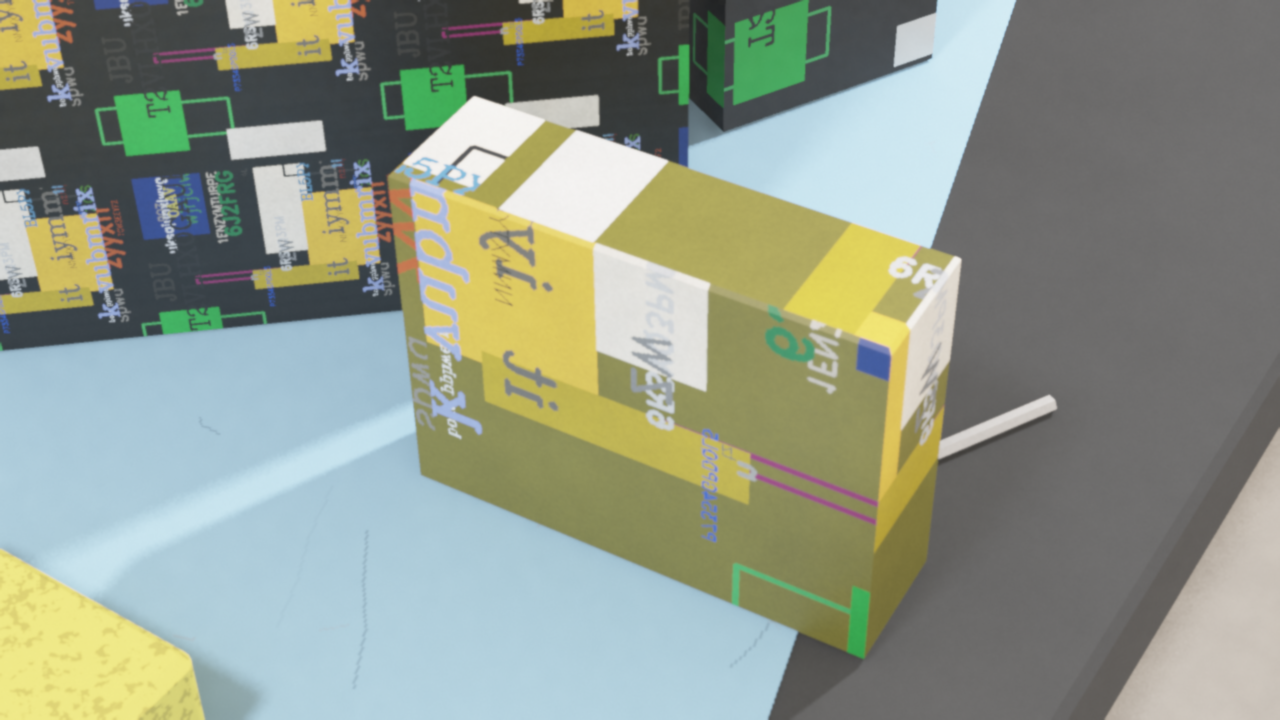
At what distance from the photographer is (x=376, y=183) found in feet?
1.378

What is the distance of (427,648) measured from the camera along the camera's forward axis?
0.376 meters

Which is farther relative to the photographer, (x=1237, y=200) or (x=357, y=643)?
(x=1237, y=200)

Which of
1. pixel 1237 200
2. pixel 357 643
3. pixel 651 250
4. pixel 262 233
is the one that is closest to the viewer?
pixel 651 250

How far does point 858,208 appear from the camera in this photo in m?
0.467

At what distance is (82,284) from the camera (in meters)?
0.426

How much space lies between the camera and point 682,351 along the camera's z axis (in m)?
0.349

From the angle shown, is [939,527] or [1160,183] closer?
[939,527]

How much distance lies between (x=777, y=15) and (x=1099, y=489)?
0.437ft

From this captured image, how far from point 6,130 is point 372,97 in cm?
6.7

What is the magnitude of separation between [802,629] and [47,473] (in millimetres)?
146

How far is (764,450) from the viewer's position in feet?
1.159

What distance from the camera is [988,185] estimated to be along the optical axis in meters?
0.473

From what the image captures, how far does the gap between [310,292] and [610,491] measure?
9.0 centimetres

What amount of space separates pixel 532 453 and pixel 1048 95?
177 mm

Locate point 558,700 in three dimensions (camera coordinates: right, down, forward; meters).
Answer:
(-0.014, 0.058, 0.368)

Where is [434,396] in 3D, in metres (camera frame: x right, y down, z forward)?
(-0.037, 0.007, 0.390)

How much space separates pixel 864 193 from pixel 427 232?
0.137m

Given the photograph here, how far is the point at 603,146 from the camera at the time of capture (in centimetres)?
36.4

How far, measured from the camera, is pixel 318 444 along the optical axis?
1.359 feet

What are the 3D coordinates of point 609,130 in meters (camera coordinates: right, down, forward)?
(-0.006, -0.044, 0.420)

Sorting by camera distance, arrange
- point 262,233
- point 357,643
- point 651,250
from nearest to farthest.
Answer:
1. point 651,250
2. point 357,643
3. point 262,233

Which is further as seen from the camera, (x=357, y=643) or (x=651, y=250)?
(x=357, y=643)
